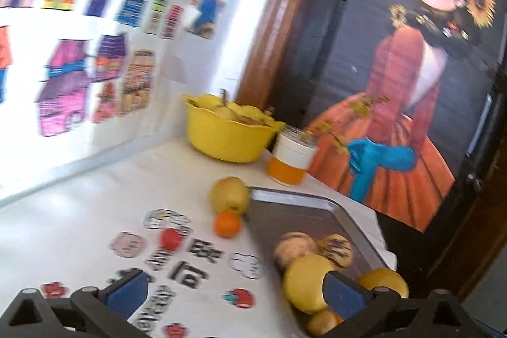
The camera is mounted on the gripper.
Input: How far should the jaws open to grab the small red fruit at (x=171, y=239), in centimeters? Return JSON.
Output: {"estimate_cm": 2.4}
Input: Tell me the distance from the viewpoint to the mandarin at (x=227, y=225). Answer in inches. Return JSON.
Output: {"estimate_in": 12.7}
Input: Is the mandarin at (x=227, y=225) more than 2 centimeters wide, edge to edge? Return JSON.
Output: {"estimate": true}
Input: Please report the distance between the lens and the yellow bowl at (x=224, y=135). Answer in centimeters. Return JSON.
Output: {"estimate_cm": 48.0}
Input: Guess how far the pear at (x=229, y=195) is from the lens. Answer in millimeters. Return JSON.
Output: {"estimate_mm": 345}
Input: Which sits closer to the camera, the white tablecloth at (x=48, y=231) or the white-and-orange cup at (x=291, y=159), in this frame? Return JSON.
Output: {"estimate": "white tablecloth"}
